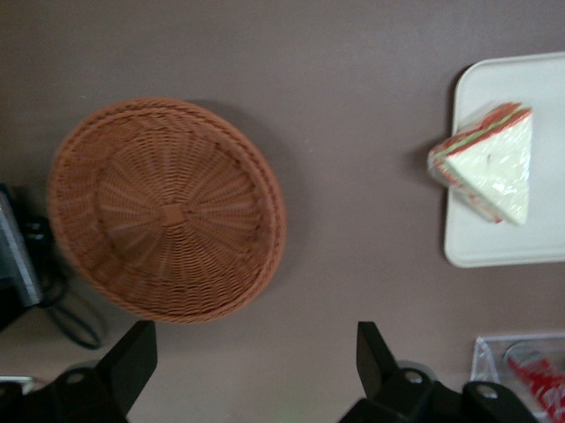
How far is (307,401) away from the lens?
57.6 cm

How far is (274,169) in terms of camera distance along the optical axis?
446 millimetres

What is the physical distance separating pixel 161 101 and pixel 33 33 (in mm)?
188

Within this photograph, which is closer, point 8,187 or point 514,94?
point 514,94

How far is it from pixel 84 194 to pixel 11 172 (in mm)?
115

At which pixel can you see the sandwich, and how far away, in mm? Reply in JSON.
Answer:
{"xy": [488, 165], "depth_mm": 394}

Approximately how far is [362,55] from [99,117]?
309 millimetres

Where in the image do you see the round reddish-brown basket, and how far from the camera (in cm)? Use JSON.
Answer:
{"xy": [166, 208], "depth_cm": 45.7}

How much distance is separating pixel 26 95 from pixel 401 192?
19.37 inches

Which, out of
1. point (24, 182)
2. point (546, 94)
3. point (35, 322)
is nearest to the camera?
point (546, 94)

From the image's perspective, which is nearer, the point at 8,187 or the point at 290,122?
the point at 290,122

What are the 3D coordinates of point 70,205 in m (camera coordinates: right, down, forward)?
(-0.272, -0.013, 0.432)

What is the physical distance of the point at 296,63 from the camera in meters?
0.403

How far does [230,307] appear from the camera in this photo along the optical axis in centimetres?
45.6

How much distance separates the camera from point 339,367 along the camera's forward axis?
550mm

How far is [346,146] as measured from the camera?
1.421ft

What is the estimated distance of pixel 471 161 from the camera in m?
0.393

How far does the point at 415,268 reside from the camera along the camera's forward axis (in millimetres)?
487

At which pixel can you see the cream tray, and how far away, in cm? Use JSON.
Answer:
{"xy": [494, 251], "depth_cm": 47.0}

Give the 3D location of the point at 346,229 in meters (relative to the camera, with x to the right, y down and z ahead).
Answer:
(0.085, 0.019, 0.471)
